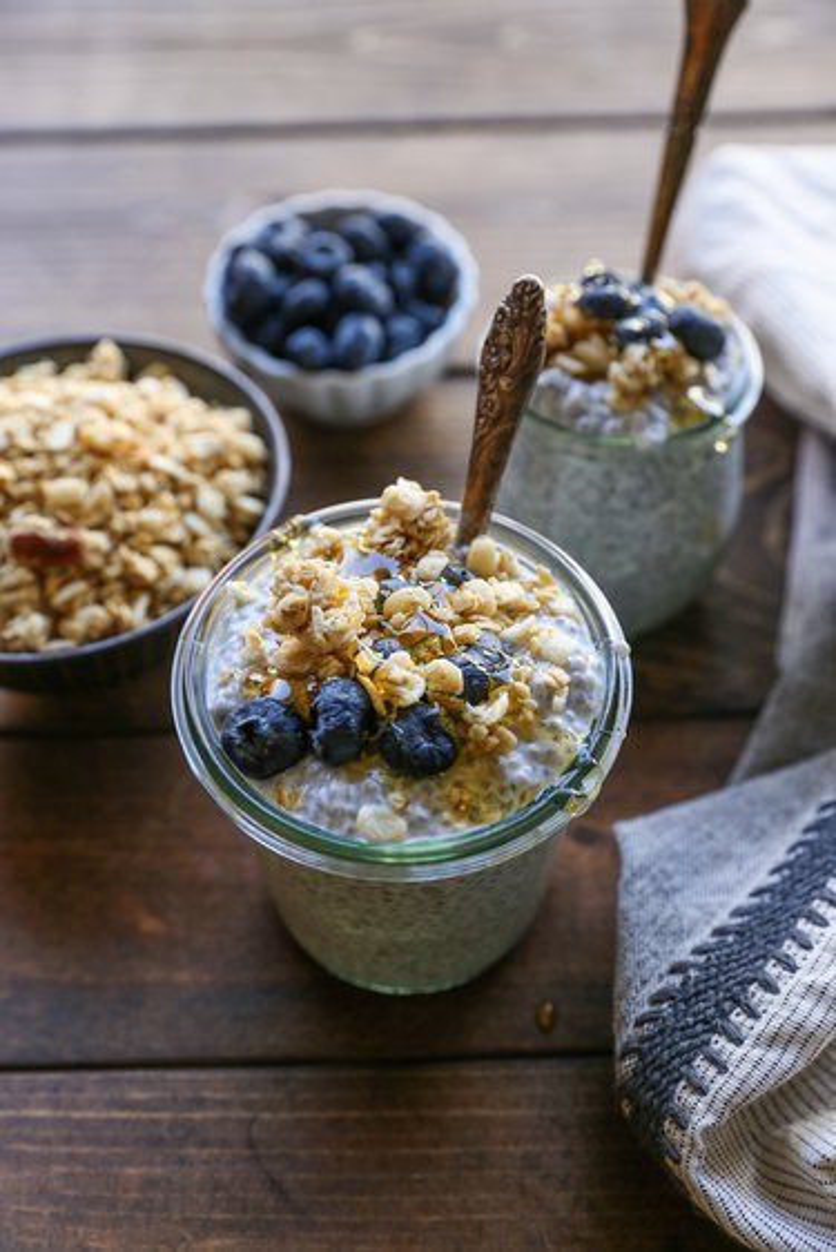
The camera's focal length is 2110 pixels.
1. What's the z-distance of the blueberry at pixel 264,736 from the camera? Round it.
I'd say 41 centimetres.
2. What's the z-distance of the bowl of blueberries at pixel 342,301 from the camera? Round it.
I'd say 57 centimetres.
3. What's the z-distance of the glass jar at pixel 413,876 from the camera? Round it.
I'd say 41 centimetres.
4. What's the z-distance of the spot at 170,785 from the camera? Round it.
I'd say 51 centimetres.
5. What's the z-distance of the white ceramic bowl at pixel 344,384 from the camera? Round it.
I'd say 55 centimetres.
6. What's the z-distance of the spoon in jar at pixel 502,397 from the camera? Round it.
I'd say 43 centimetres.
